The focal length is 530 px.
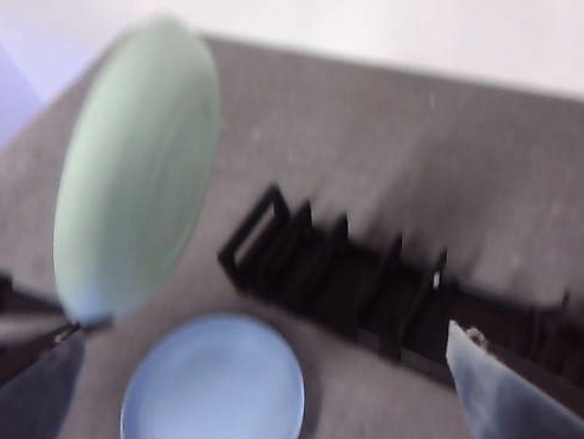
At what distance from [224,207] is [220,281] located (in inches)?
4.57

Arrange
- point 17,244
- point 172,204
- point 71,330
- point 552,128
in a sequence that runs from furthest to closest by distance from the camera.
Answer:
point 17,244
point 552,128
point 172,204
point 71,330

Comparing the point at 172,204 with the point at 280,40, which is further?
the point at 280,40

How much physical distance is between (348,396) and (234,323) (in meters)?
0.150

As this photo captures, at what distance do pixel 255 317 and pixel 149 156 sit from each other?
34.1 centimetres

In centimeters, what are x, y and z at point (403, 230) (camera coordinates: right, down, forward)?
(13.6, 1.3, 65.5)

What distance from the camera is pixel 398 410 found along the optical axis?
0.533 m

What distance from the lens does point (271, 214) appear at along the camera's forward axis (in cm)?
69.8

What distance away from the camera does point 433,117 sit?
752mm

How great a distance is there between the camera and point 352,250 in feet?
2.090

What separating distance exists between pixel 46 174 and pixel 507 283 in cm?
69.7

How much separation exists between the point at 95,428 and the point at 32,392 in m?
0.554

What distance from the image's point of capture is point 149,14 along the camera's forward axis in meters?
1.052

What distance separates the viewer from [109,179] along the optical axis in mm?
301

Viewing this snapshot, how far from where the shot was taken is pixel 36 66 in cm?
146.9

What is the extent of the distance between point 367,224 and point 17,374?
1.946 ft

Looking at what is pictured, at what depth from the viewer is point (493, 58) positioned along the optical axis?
0.745 meters

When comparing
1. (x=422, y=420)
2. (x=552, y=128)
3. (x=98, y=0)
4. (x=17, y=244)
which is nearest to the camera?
(x=422, y=420)

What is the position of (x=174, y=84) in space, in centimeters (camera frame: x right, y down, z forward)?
(-7.4, -8.5, 33.6)

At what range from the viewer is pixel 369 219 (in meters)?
0.675

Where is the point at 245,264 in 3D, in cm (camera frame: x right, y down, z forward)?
(-5.6, 5.4, 63.0)

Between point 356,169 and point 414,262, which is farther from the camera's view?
point 356,169

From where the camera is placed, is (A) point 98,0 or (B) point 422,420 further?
(A) point 98,0
